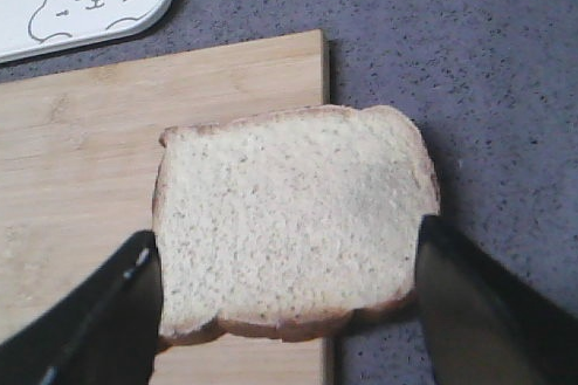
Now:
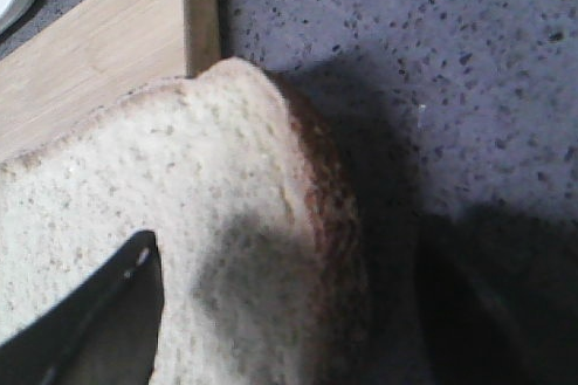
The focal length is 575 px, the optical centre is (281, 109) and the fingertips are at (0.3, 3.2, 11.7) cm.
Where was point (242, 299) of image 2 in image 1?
[387, 218]
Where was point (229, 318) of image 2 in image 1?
[378, 226]
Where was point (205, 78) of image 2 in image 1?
[367, 111]
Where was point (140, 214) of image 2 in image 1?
[312, 172]
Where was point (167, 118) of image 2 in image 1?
[335, 126]
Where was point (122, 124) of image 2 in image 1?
[297, 123]
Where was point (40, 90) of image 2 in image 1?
[177, 91]
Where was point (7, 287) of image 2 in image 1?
[178, 203]
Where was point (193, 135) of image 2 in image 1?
[355, 137]
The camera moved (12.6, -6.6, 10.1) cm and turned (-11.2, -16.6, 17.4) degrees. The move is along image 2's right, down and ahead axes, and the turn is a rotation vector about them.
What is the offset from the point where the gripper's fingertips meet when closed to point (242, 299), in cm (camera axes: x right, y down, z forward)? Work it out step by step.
Match in image 1: (387, 218)
Lens distortion: small
Without the rotation = (387, 218) rotated by (11.2, 16.6, -17.4) degrees = (584, 44)
Parallax in x = 584 − 242 = 342 px
Pixels from centre = 584 − 281 = 303 px
Depth = (focal length × move right − pixels from centre × move ahead) / parallax = (575 × 12.6 − 303 × 10.1) / 342 = (7245 − 3060.3) / 342 = 4184.7 / 342 = 12.2 cm
Right of the camera = (x − centre x) × depth / focal length = (242 − 281) × 12.2 / 575 = -0.8 cm
Down from the camera = (y − centre y) × depth / focal length = (299 − 109) × 12.2 / 575 = 4.0 cm
From the fingertips = (right, down, depth) − fingertips = (-0.8, 4.0, 12.2) − (0.3, 3.2, 11.7) = (-1.1, 0.8, 0.5) cm
Would the fingertips close on that exact spot? yes
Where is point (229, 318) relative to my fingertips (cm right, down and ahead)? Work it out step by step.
Match in image 1: (378, 226)
Lens distortion: small
Without the rotation = (378, 226) rotated by (11.2, 16.6, -17.4) degrees = (575, 55)
Parallax in x = 575 − 229 = 346 px
Pixels from centre = 575 − 281 = 294 px
Depth = (focal length × move right − pixels from centre × move ahead) / parallax = (575 × 12.6 − 294 × 10.1) / 346 = (7245 − 2969.4) / 346 = 4275.6 / 346 = 12.4 cm
Right of the camera = (x − centre x) × depth / focal length = (229 − 281) × 12.4 / 575 = -1.1 cm
Down from the camera = (y − centre y) × depth / focal length = (318 − 109) × 12.4 / 575 = 4.5 cm
From the fingertips = (right, down, depth) − fingertips = (-1.1, 4.5, 12.4) − (0.3, 3.2, 11.7) = (-1.4, 1.3, 0.7) cm
Would the fingertips close on that exact spot? maybe
